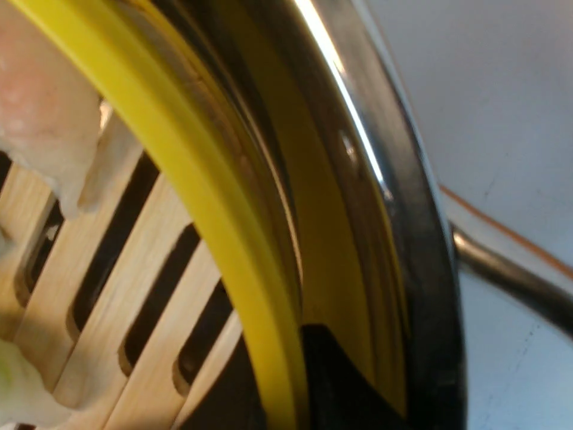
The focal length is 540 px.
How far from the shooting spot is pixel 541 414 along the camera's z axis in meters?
0.16

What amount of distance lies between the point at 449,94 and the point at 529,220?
0.04 meters

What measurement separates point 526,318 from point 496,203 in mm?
34

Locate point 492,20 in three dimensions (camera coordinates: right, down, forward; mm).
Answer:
(49, -47, 133)

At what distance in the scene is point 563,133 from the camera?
139 millimetres

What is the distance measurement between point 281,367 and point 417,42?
93mm

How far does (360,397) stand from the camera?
0.08 metres

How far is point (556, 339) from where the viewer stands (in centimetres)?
15.3

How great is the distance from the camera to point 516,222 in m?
0.14

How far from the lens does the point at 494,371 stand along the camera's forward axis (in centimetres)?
15.6

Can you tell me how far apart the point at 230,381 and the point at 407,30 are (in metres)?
0.09

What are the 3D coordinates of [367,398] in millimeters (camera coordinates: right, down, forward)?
(13, 28, 84)

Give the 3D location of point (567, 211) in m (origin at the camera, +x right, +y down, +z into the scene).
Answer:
(0.072, -0.001, 0.143)

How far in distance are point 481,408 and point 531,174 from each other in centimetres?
6.9

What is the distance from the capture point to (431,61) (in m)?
0.14

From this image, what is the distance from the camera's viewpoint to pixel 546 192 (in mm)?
142

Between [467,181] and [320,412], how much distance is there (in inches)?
3.30

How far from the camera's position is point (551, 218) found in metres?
0.14
